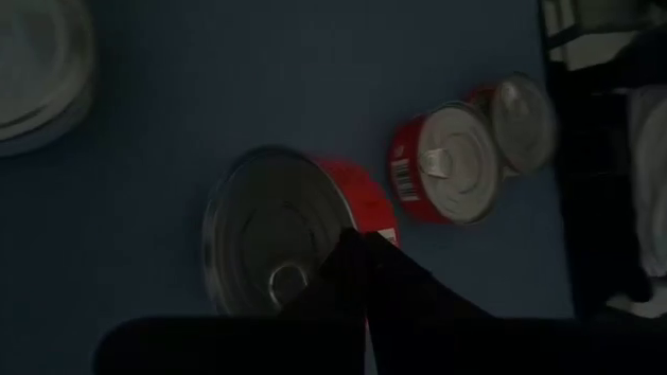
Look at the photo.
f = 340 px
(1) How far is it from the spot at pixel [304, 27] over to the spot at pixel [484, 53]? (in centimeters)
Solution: Approx. 18.1 centimeters.
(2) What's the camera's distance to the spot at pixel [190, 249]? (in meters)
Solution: Approx. 0.176 meters.
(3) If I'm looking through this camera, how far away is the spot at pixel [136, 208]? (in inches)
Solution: Approx. 6.5 inches.
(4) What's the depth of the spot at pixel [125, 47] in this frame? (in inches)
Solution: Approx. 6.7 inches.
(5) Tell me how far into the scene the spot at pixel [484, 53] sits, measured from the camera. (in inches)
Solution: Approx. 12.3 inches.
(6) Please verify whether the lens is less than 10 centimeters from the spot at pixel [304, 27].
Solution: No.
